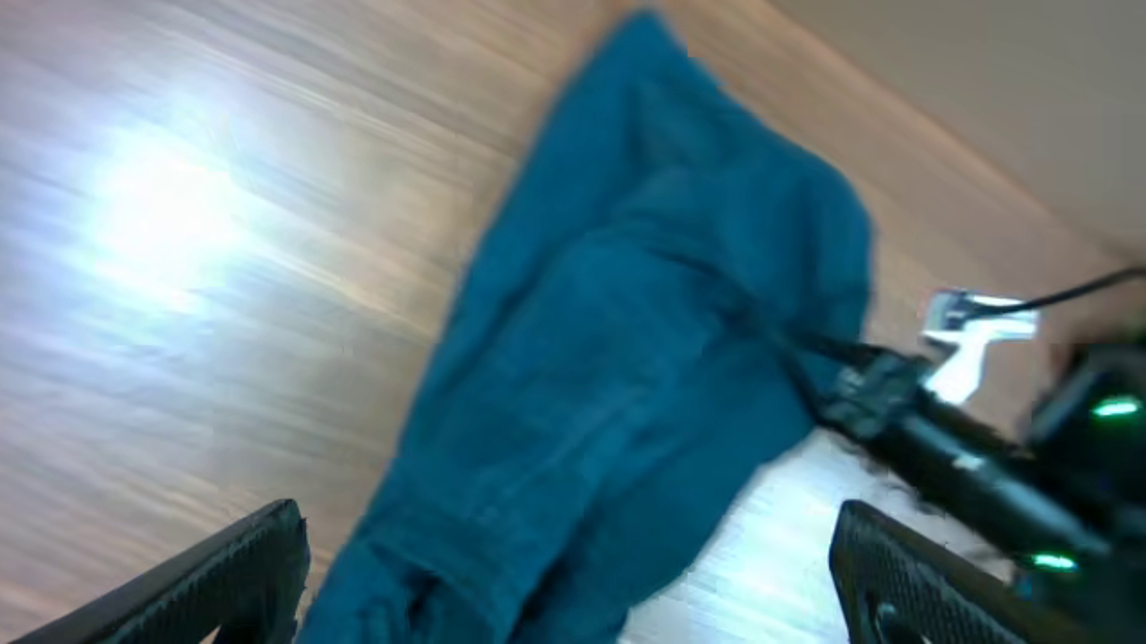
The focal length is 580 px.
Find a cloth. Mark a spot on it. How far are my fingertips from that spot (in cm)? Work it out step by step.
Where the fingertips would meet: at (567, 528), depth ≈ 9.5 cm
Cloth: at (606, 410), depth ≈ 37.4 cm
Ahead = object depth - fingertip depth = 37.4 - 9.5 = 27.9 cm
Right of the fingertips ≈ 2.2 cm
Down from the fingertips ≈ 2.2 cm
Distance = sqrt(ahead^2 + right^2 + down^2) = sqrt(27.9^2 + 2.2^2 + 2.2^2) = 28.1 cm
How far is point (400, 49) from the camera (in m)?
0.382
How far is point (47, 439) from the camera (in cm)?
29.9
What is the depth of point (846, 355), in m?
0.384
